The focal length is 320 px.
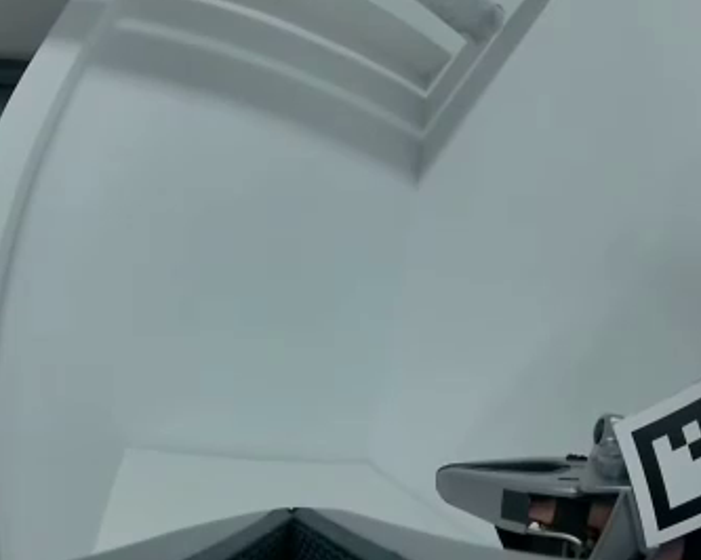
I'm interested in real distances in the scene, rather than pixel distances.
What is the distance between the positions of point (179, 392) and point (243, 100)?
701 millimetres

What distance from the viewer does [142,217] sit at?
58.4 cm

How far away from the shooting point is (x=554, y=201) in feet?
1.94

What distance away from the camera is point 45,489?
37.8cm

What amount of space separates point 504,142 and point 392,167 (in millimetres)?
304

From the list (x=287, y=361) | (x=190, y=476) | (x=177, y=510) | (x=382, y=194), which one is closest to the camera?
(x=177, y=510)

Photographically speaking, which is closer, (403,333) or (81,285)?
(81,285)

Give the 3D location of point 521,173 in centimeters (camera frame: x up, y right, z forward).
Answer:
(23.8, 36.6, 67.6)

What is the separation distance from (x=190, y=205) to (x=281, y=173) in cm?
22.5

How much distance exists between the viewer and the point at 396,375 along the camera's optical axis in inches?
31.37

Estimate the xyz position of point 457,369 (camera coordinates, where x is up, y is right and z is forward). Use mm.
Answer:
(-182, 232, 653)

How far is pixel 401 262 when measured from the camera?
2.936 ft

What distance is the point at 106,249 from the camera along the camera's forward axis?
53.9cm

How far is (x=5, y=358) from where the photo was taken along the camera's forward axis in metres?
0.40

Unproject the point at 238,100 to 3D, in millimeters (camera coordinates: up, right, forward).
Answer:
(448, -251, 726)

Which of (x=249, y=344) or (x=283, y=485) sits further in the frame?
(x=249, y=344)

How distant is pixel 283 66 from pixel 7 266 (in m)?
0.81

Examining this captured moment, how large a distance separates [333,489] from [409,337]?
0.42m

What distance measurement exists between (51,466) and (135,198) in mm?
600

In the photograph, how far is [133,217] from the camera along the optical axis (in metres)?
0.58

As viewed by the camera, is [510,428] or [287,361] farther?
[287,361]

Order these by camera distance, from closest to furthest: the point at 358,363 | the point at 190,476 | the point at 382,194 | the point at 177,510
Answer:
the point at 177,510 → the point at 190,476 → the point at 358,363 → the point at 382,194

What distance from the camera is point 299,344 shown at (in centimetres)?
71.4
